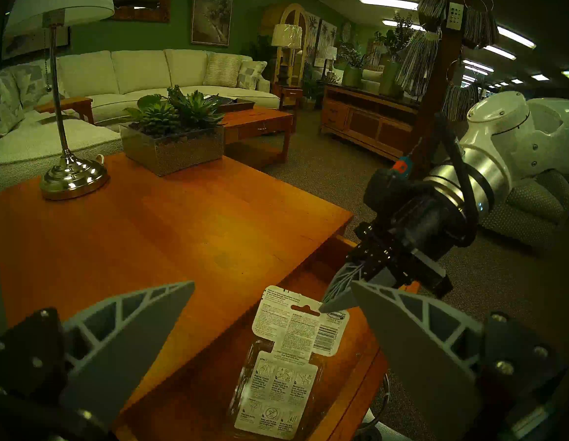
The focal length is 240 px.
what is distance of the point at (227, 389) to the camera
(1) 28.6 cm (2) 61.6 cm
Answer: (1)
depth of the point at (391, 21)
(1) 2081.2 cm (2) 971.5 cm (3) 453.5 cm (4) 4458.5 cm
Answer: (3)
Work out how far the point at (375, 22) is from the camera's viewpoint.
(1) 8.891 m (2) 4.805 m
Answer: (2)
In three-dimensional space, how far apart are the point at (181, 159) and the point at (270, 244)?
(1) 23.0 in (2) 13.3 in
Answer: (2)
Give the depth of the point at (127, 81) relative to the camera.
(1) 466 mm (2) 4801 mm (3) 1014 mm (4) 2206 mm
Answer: (4)
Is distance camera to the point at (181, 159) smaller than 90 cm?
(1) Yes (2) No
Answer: (1)
